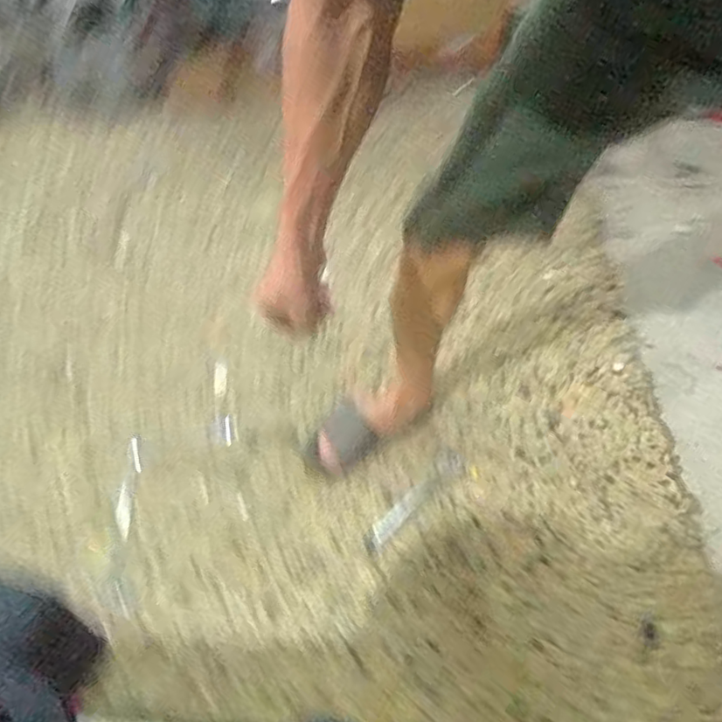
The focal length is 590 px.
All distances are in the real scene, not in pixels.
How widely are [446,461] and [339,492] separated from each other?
0.187 meters

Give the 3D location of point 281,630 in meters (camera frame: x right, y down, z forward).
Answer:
(-0.115, 0.388, 0.853)

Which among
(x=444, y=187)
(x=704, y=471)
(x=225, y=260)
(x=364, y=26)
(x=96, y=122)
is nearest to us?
(x=364, y=26)

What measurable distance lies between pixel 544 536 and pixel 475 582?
13.9cm

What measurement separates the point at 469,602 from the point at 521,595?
0.255 ft

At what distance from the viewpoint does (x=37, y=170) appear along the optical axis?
64.27 inches

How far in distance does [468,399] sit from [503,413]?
6.6cm

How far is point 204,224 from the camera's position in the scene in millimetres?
1437

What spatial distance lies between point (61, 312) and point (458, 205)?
95.1 centimetres

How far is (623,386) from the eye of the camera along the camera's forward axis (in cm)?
108.7

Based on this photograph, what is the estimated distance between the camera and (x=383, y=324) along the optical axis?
3.962 feet

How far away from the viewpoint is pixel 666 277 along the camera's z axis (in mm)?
1297

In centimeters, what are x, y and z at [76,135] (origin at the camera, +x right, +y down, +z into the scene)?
(-82.1, -65.2, 171.4)

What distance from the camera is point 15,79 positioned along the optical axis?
5.692ft

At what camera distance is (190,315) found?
127.1 cm

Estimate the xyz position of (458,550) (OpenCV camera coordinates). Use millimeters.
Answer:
(147, 286, 897)

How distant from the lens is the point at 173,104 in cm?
184.5

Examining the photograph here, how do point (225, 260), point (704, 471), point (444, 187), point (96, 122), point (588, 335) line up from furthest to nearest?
1. point (96, 122)
2. point (225, 260)
3. point (588, 335)
4. point (704, 471)
5. point (444, 187)

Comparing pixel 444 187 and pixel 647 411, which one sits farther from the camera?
pixel 647 411

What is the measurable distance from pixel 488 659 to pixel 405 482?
0.291 meters

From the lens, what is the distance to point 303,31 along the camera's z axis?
429mm

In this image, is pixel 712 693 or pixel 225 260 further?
pixel 225 260
